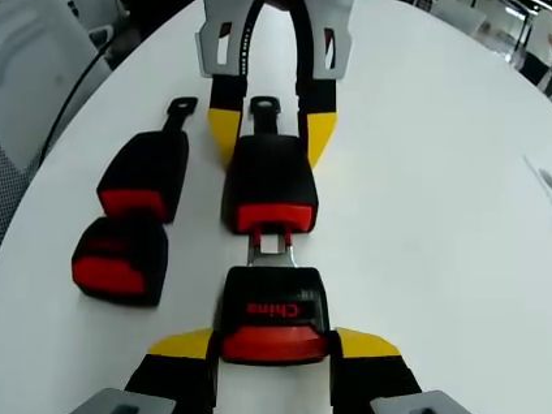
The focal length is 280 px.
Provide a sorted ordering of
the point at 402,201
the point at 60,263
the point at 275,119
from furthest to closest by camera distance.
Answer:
the point at 275,119 > the point at 402,201 > the point at 60,263

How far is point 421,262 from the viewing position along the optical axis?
163 millimetres

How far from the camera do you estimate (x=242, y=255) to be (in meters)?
0.160

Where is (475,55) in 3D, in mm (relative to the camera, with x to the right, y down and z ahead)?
(609, -445, 573)

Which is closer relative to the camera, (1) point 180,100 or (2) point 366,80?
(1) point 180,100

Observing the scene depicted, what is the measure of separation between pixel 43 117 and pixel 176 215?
0.241 meters

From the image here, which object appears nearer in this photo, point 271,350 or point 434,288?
point 271,350

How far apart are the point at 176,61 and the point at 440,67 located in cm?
46.6

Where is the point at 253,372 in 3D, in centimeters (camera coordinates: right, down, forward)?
(-1.0, 8.3, 12.0)

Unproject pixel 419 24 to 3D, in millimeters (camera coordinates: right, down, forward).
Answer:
(497, -610, 688)

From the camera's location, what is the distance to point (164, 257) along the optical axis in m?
0.143

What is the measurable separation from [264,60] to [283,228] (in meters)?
0.268

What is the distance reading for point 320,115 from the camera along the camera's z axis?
178mm

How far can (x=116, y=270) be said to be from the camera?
11.9cm

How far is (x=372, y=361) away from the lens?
0.078 m

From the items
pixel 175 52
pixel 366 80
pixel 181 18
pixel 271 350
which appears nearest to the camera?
pixel 271 350

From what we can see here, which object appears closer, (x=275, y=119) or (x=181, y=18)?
(x=275, y=119)

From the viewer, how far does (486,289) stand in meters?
0.149

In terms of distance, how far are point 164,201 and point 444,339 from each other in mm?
190

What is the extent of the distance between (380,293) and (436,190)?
0.366ft

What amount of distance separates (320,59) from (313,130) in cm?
5.0

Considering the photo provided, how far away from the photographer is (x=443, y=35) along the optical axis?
642mm

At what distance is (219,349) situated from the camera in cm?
10.4
